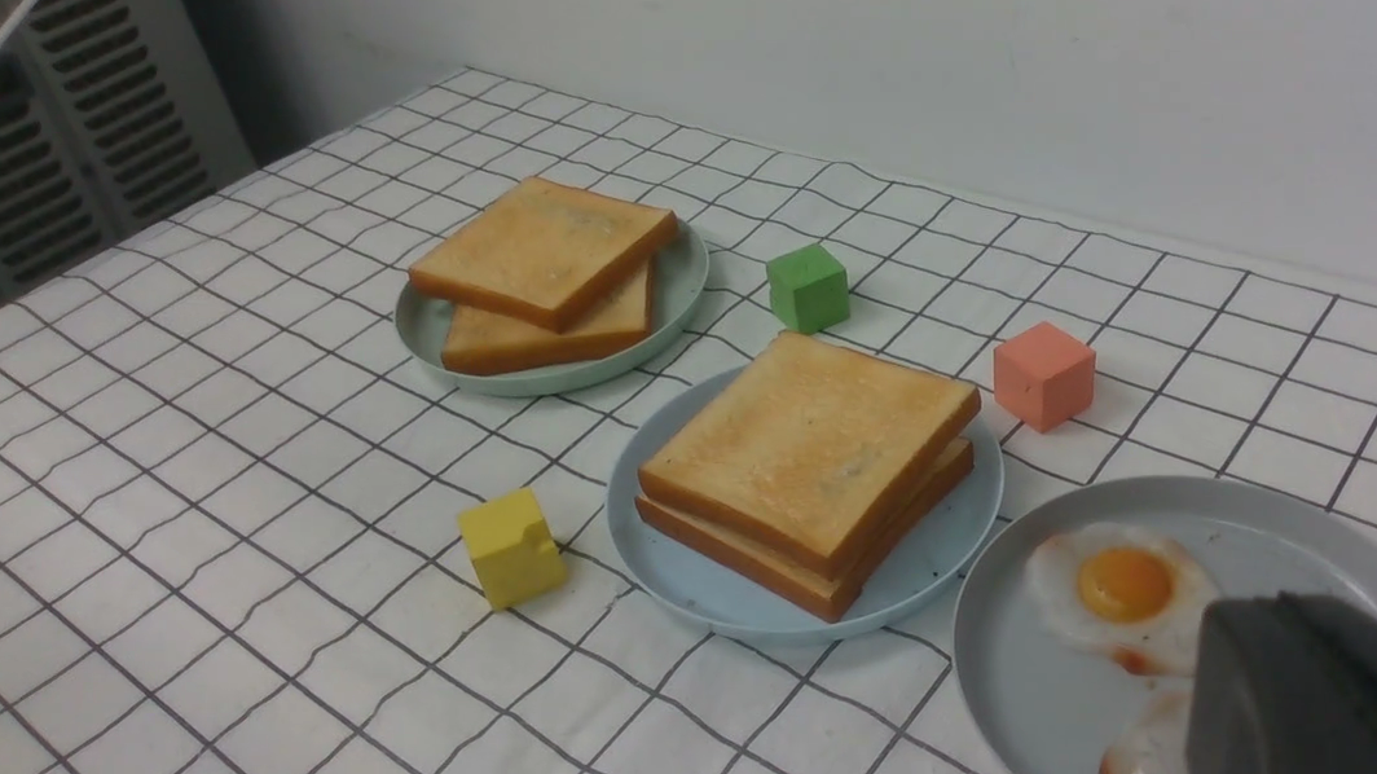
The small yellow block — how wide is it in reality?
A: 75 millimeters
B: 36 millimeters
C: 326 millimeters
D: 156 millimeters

B: 36 millimeters

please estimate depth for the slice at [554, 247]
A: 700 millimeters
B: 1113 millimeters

A: 700 millimeters

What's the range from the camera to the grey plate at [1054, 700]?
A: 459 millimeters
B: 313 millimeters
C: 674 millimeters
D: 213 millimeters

A: 459 millimeters

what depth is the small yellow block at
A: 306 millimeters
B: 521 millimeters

B: 521 millimeters

